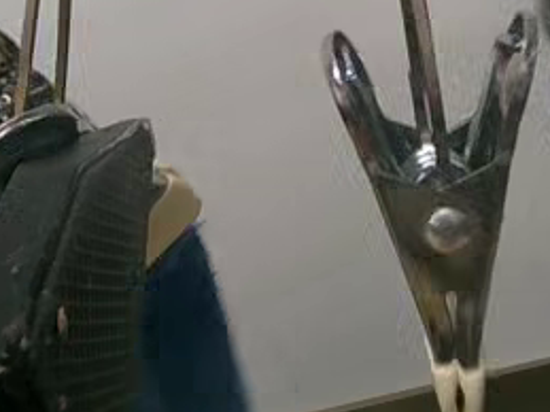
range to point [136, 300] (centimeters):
9.4
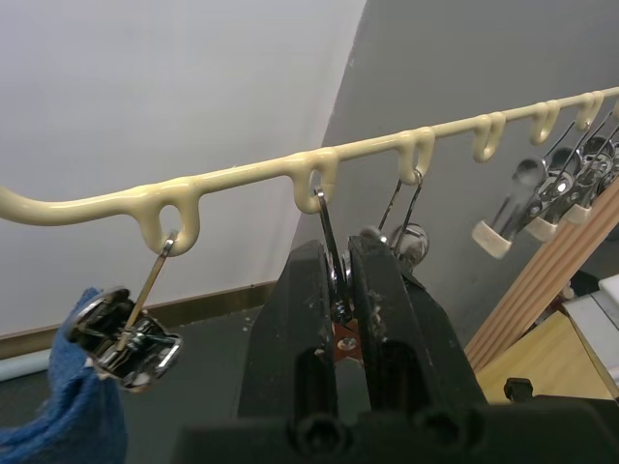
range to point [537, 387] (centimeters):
43.2
